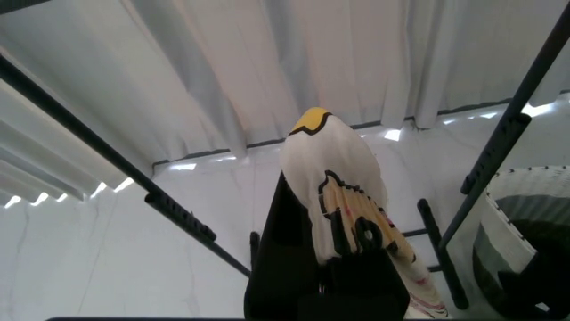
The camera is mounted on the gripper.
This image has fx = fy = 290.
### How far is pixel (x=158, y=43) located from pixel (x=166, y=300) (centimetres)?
I get 102.7cm.

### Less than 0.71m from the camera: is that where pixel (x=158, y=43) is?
no

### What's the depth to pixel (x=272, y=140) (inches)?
60.5in or so.

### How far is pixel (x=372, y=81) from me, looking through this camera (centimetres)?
It's roughly 128.4cm from the lens.

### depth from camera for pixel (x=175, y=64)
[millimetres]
Depth: 1113mm.

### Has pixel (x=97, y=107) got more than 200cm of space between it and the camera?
no

